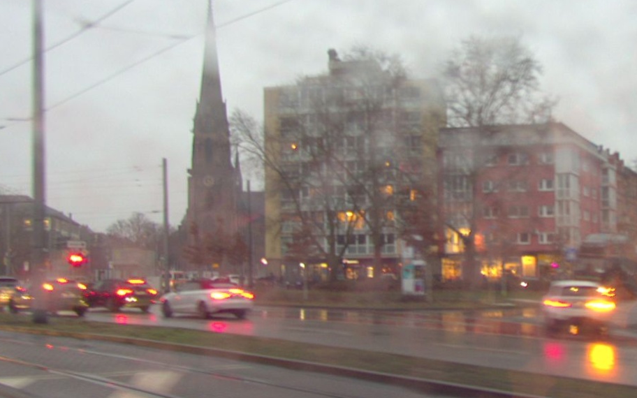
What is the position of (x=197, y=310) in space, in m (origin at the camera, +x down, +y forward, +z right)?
(3.97, 25.87, -4.30)

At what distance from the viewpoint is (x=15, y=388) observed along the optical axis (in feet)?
32.9

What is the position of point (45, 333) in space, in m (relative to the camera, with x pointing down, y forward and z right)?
(3.45, 19.01, -6.98)

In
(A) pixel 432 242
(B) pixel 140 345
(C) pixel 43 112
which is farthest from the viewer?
(A) pixel 432 242

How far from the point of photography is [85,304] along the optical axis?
28.3 m

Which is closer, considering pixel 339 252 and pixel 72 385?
pixel 72 385

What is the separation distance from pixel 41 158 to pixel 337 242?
44762 mm

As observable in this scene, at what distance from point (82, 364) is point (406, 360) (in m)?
5.75

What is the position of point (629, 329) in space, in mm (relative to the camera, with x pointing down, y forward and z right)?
(3346, 17318, 8236)

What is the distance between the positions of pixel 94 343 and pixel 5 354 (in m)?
2.04

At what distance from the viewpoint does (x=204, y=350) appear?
43.4ft

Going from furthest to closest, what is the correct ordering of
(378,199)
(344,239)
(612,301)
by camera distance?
1. (344,239)
2. (378,199)
3. (612,301)

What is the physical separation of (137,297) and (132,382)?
21733 millimetres

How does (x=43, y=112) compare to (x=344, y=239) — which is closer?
(x=43, y=112)

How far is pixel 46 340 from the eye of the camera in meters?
18.1

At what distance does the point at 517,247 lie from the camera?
43.0m

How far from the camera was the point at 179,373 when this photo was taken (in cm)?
1092

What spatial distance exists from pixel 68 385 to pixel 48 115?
44.2ft

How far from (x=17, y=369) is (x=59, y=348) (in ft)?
12.8

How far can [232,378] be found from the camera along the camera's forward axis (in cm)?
1025

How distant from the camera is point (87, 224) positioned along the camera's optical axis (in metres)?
53.5

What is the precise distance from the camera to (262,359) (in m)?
11.7
